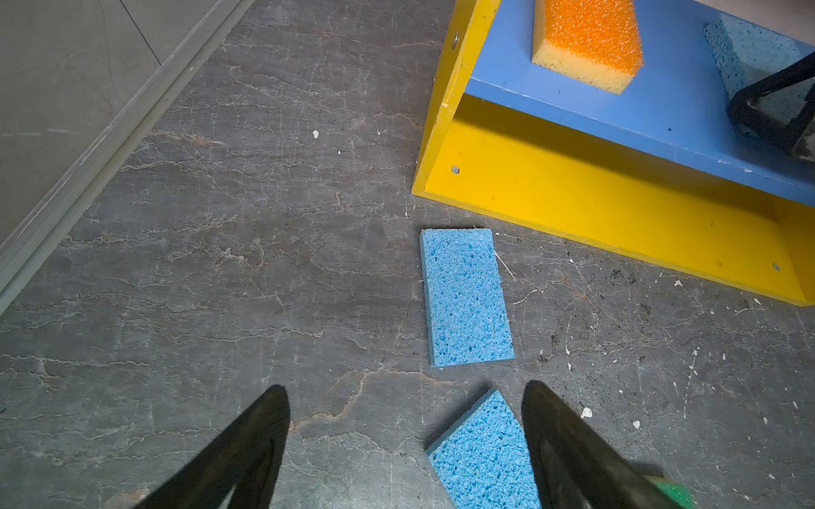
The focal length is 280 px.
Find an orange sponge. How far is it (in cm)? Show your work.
Pixel: (587, 43)
Opposite edges: (532, 47), (641, 47)
Apparent size = 641 - 532 = 109 px
Physical size ≈ 7.6 cm
Distance = focal length · physical size / apparent size = 280 · 7.6 / 109 = 19.5 cm
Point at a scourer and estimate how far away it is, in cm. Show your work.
Pixel: (468, 324)
Opposite edges: (425, 298), (502, 290)
Apparent size = √((502 - 425)² + (298 - 290)²) = 77 px
Physical size ≈ 7.6 cm
Distance = focal length · physical size / apparent size = 280 · 7.6 / 77 = 27.6 cm
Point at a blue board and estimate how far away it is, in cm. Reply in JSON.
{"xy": [666, 117], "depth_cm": 20.6}
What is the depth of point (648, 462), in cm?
25.4
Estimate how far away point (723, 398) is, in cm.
28.9
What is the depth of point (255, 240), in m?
0.267
